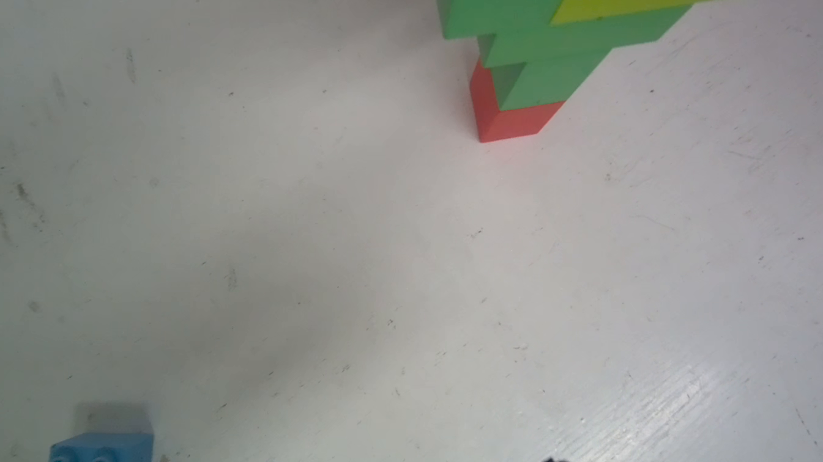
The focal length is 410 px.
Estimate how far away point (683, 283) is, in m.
0.212
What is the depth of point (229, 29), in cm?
21.9
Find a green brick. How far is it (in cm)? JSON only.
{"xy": [529, 45], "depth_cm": 13.0}
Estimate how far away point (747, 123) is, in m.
0.227
